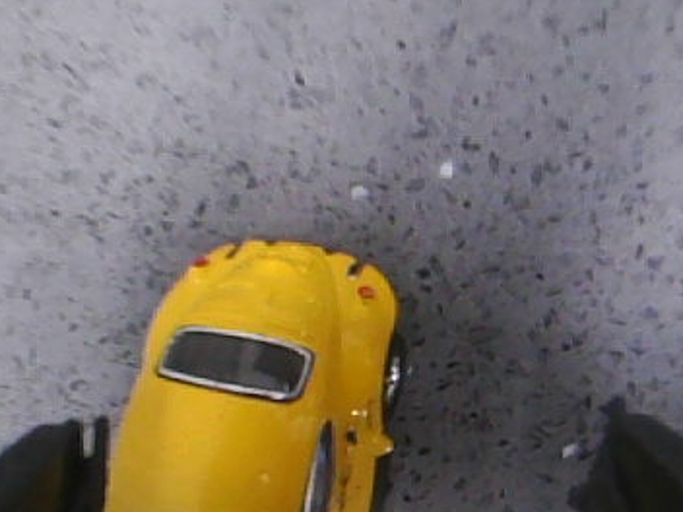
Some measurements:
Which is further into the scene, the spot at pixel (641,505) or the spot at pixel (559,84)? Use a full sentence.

Between the spot at pixel (641,505) and the spot at pixel (559,84), the one lying at greater depth is the spot at pixel (559,84).

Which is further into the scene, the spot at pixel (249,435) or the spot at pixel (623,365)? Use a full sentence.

Between the spot at pixel (249,435) and the spot at pixel (623,365), the one lying at greater depth is the spot at pixel (623,365).

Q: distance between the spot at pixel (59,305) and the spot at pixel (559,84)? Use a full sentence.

The distance of the spot at pixel (59,305) from the spot at pixel (559,84) is about 11.3cm.

